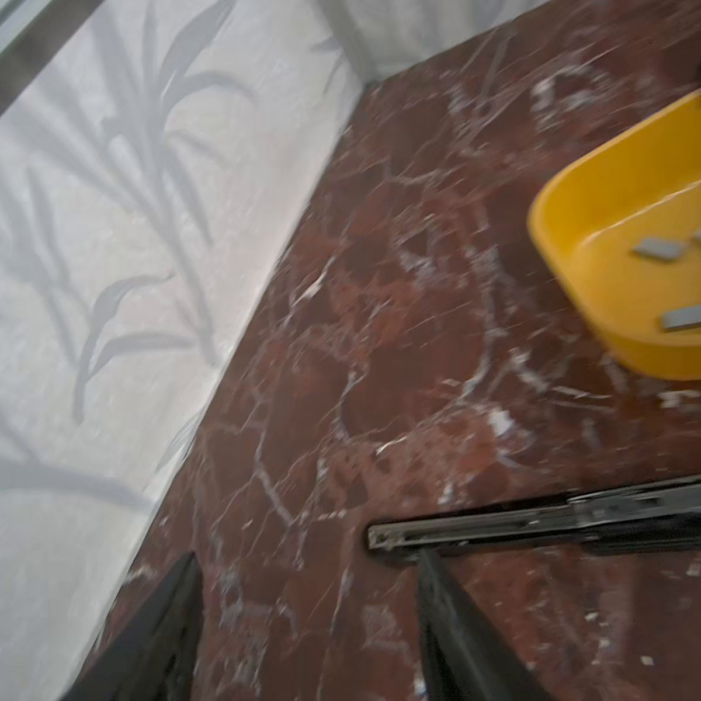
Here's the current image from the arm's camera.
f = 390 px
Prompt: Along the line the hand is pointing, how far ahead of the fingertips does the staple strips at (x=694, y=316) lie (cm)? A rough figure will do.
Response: Still 17 centimetres.

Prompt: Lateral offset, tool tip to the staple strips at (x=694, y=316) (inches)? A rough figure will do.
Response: I'd say 10 inches right.

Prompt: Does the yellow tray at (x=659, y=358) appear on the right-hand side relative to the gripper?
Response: Yep

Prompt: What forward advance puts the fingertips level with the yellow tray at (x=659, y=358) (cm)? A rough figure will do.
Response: I'd say 13 centimetres.

